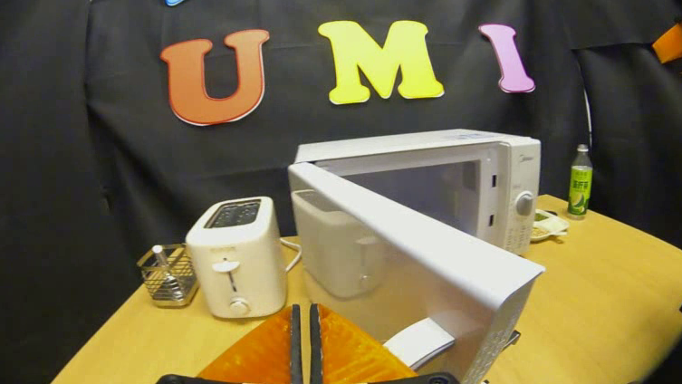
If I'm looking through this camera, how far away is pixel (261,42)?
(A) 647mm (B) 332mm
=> (A) 647mm
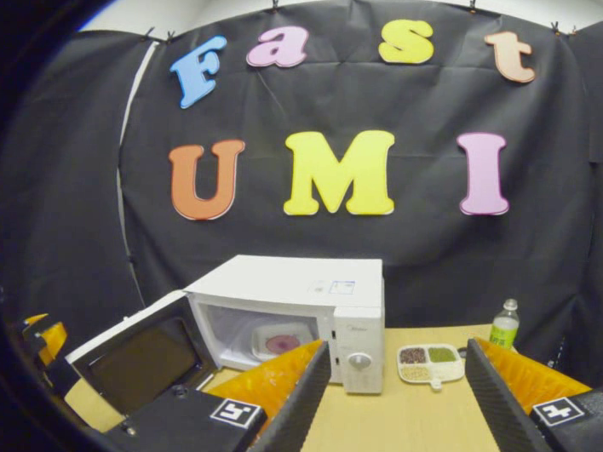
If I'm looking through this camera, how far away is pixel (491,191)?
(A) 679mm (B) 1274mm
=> (A) 679mm
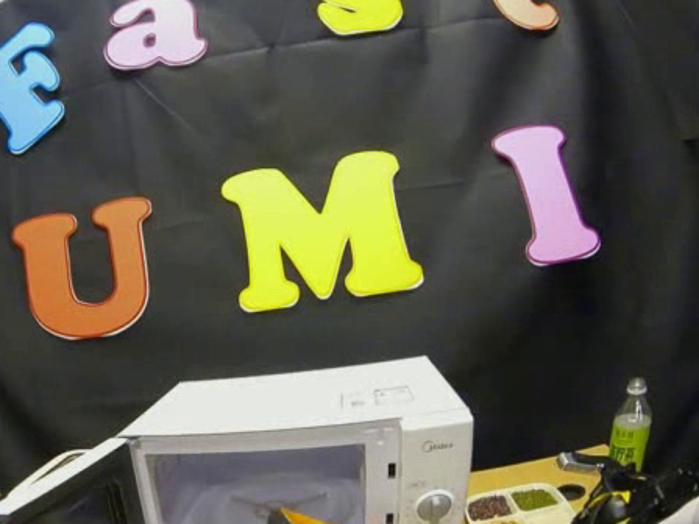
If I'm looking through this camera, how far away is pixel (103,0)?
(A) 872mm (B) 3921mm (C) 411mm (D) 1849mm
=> (A) 872mm
